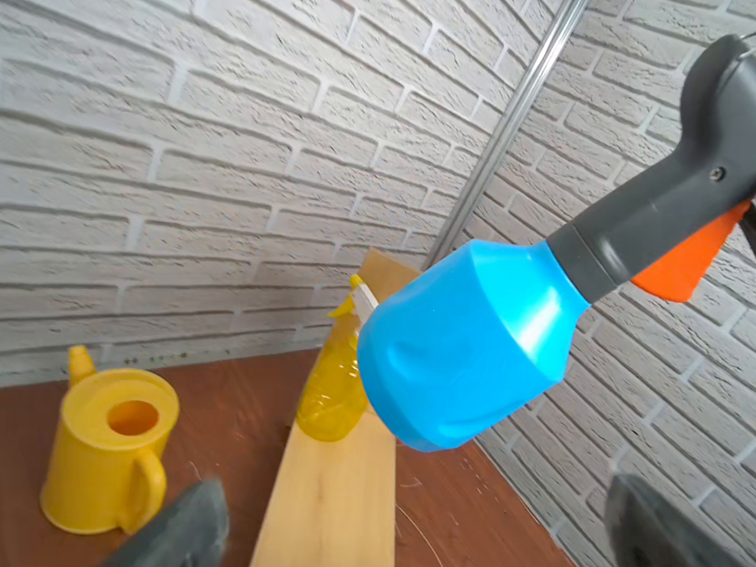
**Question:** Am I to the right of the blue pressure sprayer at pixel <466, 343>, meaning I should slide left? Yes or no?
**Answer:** no

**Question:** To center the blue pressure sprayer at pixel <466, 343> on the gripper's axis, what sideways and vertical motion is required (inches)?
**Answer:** 1.0 in to the right / 1.6 in down

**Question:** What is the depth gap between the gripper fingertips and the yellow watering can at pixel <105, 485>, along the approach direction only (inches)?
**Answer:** 7.5 in

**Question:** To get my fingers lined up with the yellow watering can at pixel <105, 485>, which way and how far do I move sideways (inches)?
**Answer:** 11.6 in to the left

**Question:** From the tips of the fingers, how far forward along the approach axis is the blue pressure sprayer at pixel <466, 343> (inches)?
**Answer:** 4.2 in

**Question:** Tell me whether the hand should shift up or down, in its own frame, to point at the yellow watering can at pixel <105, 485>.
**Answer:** down

